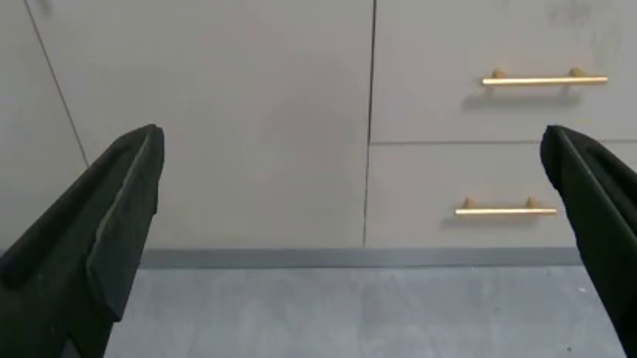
**Question:** Would you say the spot at (330, 180) sits under 14 inches away from the camera?
**Answer:** No

**Question:** Would you say the spot at (498, 351) sits under 70 inches away from the camera?
**Answer:** Yes

**Question:** Would you say the spot at (56, 27) sits under 39 inches away from the camera?
**Answer:** Yes

**Question:** Would you say the spot at (413, 36) sits under 30 inches away from the camera?
**Answer:** Yes

